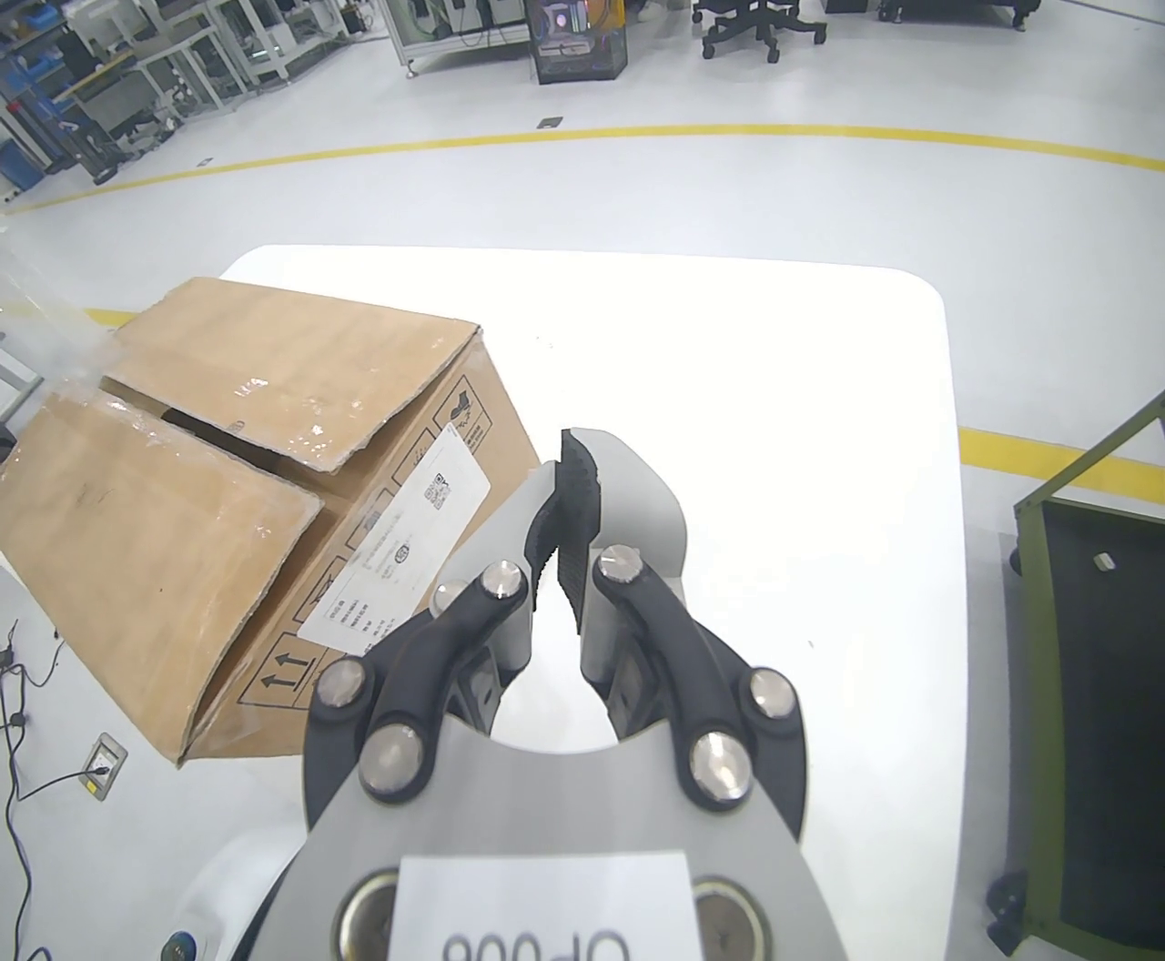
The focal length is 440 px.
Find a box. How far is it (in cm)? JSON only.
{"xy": [184, 509], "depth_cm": 21.3}
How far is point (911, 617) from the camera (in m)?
0.27
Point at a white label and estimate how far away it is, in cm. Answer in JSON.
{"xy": [394, 565], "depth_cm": 24.5}
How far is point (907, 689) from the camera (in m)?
0.25
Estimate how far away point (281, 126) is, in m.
2.82
